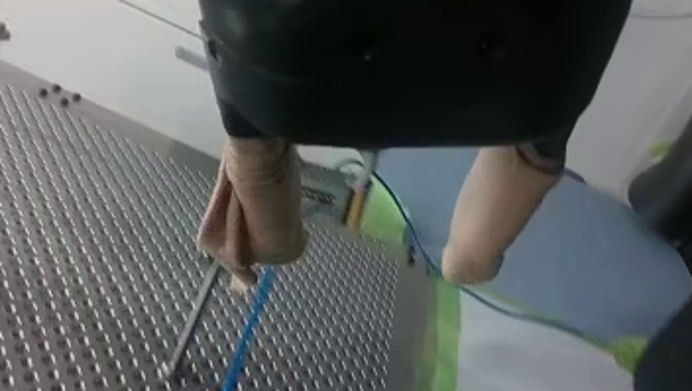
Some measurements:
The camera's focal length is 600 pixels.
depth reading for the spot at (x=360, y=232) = 813 mm
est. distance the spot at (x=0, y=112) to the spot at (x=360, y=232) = 458 mm
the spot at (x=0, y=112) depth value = 692 mm
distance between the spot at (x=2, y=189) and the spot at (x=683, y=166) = 1166 mm
